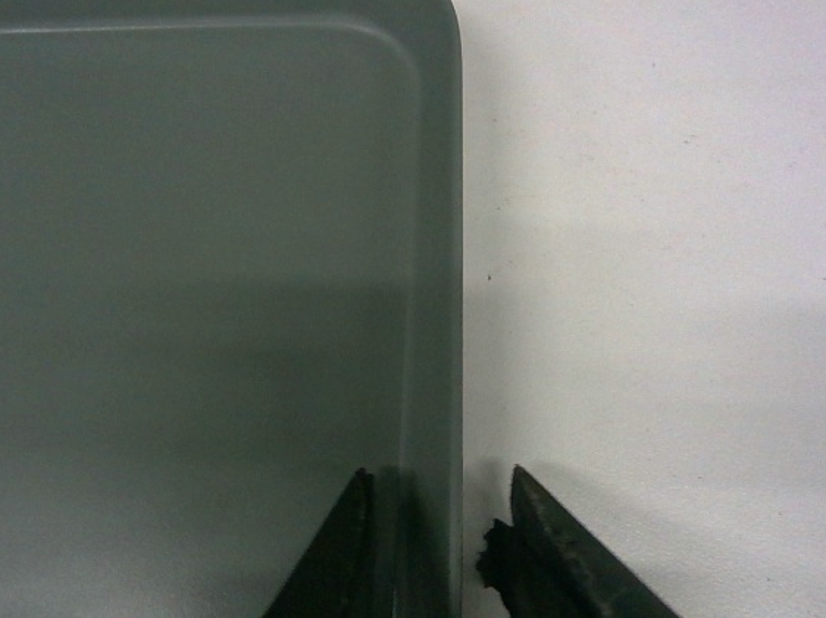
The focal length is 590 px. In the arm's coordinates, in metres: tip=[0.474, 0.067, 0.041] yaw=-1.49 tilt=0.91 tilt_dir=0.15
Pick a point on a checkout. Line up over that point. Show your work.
Checkout: pixel (663, 285)
Spot straight below the gripper: (429, 484)
Error right in the picture ≈ 0.050 m
Error up in the picture ≈ 0.043 m
Picture right, in the arm's axes = (cos(yaw), sin(yaw)) = (cos(-1.49), sin(-1.49)) = (0.081, -0.997)
Picture up, in the arm's axes = (-sin(yaw), cos(yaw)) = (0.997, 0.081)
Move = error right × picture right + error up × picture up = 0.050 × (0.081, -0.997) + 0.043 × (0.997, 0.081) = (0.047, -0.046) m
Target = tip + move = (0.474, 0.067) + (0.047, -0.046) = (0.521, 0.021) m
Length of the move = √(0.047² + (-0.046)²) = 0.066 m
Lined up before the move (within 0.02 m)? 0.066 ≥ 0.02, so no
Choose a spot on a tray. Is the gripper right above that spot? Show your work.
Tray: pixel (162, 285)
Spot straight below the gripper: (429, 484)
Error right in the picture ≈ -0.054 m
Error up in the picture ≈ 0.041 m
Picture right, in the arm's axes = (cos(yaw), sin(yaw)) = (cos(-1.49), sin(-1.49)) = (0.081, -0.997)
Picture up, in the arm's axes = (-sin(yaw), cos(yaw)) = (0.997, 0.081)
Move = error right × picture right + error up × picture up = -0.054 × (0.081, -0.997) + 0.041 × (0.997, 0.081) = (0.037, 0.057) m
Target = tip + move = (0.474, 0.067) + (0.037, 0.057) = (0.511, 0.124) m
Length of the move = √(0.037² + 0.057²) = 0.068 m
Lined up (within 0.02 m)? 0.068 ≥ 0.02, so no
